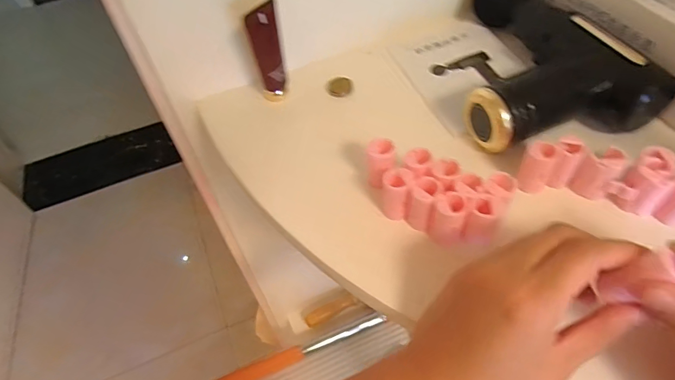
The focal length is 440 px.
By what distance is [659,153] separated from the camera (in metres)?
0.271

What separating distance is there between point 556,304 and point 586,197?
5.33 inches

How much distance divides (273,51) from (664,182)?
27.8cm

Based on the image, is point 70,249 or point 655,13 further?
point 70,249

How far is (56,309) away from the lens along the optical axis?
1498 mm

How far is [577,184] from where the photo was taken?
11.68 inches

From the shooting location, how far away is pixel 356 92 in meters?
0.377

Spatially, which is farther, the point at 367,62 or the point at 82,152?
the point at 82,152

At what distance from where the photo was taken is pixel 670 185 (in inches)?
10.20

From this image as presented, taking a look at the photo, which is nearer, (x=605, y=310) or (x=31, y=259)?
(x=605, y=310)

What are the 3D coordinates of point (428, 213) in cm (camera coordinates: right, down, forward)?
(5.6, 1.4, 26.7)

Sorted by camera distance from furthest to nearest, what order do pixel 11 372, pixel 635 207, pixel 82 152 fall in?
pixel 82 152, pixel 11 372, pixel 635 207

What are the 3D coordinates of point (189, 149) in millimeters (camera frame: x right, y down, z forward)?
(-147, -41, 435)

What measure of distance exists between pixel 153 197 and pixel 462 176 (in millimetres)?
1737

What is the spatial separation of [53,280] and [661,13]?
1.813m

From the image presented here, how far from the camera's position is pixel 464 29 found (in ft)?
1.354

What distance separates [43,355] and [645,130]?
1.726m

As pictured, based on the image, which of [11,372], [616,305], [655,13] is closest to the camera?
[616,305]

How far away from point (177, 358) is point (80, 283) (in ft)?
1.559

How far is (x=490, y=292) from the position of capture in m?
0.201

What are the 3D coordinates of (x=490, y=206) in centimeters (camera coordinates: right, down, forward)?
(9.0, 1.0, 25.7)

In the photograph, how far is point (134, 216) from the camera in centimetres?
174.4

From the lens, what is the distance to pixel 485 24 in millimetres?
409
